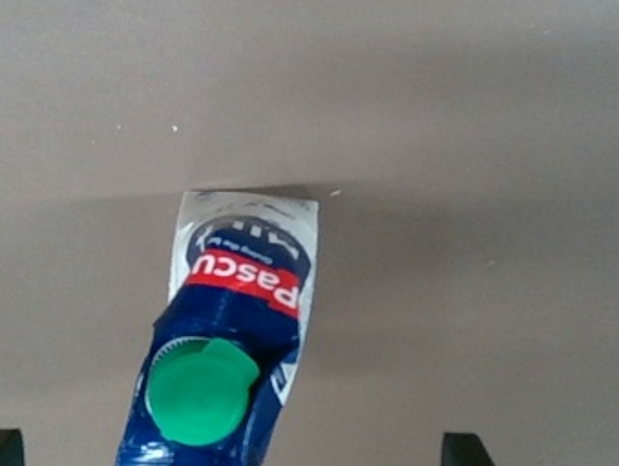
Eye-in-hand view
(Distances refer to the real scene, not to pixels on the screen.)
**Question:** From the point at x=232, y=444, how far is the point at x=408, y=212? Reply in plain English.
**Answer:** approx 21.4 cm

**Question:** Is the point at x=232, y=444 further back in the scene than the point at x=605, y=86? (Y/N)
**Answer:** N

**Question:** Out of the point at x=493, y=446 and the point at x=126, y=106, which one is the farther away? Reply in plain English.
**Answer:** Looks like the point at x=493, y=446.

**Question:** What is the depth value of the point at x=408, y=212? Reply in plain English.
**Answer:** That's 40.5 cm.

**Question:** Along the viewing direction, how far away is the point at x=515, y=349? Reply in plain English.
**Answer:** Estimated at 43.6 cm.

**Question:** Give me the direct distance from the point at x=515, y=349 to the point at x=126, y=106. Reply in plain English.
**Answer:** Close to 26.9 cm.

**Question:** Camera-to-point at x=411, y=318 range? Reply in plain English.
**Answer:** 42.5 cm.

